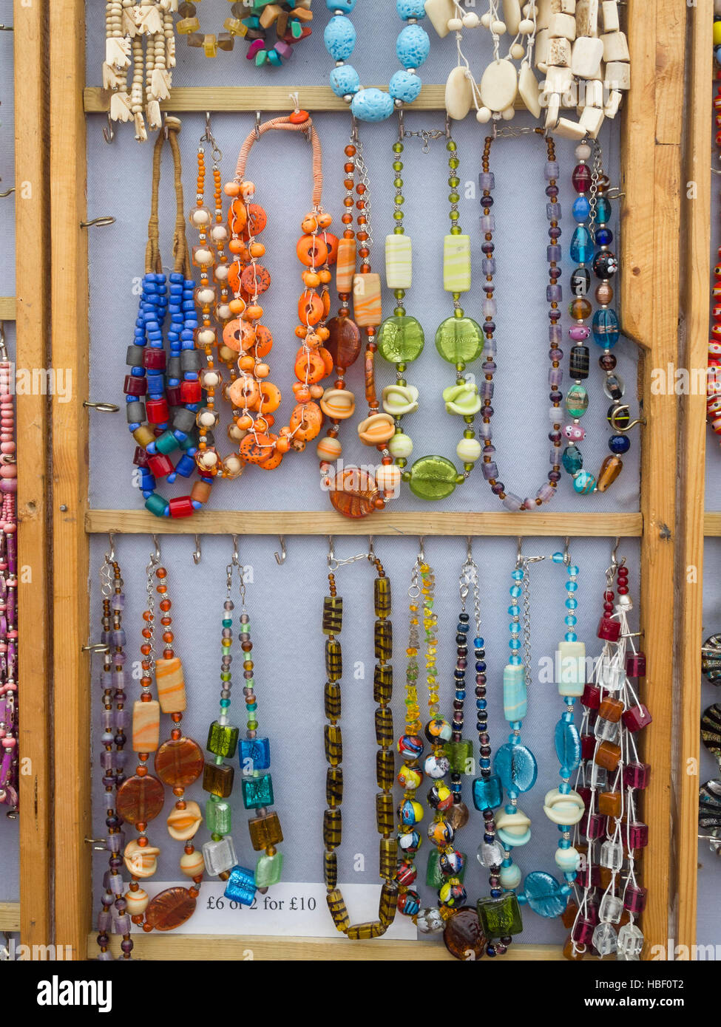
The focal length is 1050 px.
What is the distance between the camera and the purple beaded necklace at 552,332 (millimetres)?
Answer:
611 millimetres
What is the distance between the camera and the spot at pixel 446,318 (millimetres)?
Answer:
621 millimetres
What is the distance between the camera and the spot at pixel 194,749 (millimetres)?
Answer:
625 millimetres
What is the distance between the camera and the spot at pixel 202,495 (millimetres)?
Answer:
616 millimetres
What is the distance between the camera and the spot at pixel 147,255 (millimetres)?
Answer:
612 millimetres
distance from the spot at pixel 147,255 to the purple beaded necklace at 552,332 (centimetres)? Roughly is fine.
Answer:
24 centimetres
